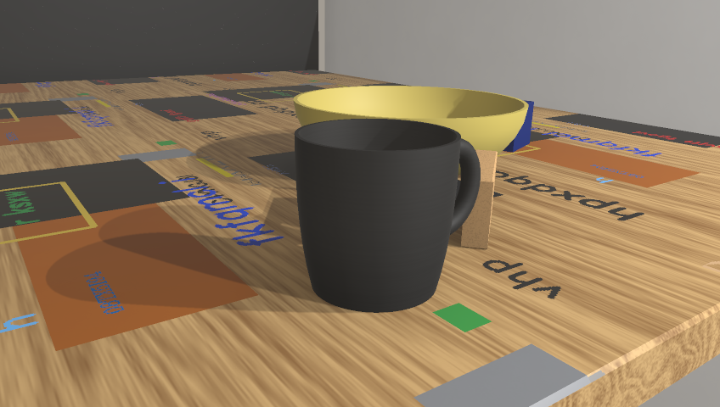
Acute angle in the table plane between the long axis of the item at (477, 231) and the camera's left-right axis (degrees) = 76
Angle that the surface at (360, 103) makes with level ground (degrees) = 68
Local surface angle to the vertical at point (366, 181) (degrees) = 1
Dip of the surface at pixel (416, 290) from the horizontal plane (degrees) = 79
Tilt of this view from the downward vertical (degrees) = 72
